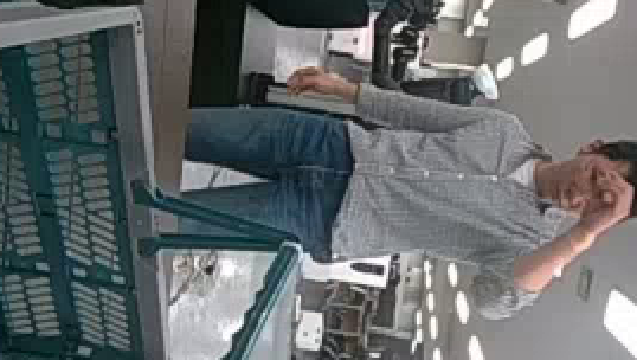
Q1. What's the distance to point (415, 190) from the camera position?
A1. 1.32 m.

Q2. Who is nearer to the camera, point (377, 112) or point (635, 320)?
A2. Point (377, 112).

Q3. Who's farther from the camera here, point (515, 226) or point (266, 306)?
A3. Point (515, 226).

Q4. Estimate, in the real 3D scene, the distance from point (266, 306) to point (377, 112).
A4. 1.23 m.

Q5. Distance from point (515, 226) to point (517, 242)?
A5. 0.04 m.

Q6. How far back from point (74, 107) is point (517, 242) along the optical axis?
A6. 0.87 m.

